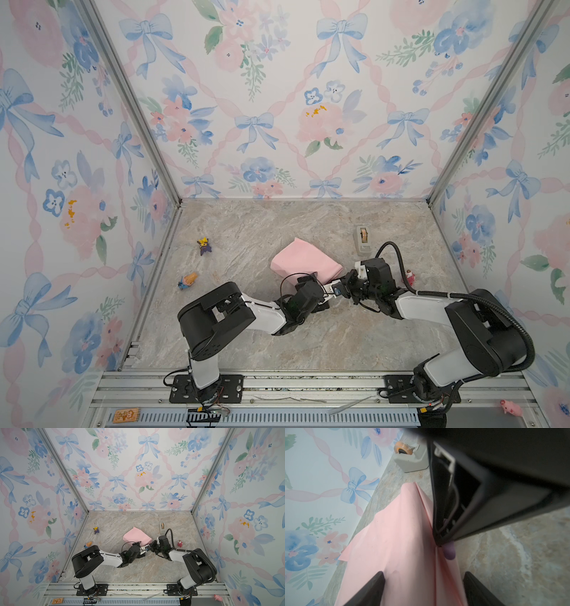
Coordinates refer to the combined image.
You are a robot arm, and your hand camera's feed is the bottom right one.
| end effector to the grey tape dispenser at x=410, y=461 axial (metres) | 0.217 |
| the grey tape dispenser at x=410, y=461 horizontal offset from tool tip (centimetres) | left: 3.7 |
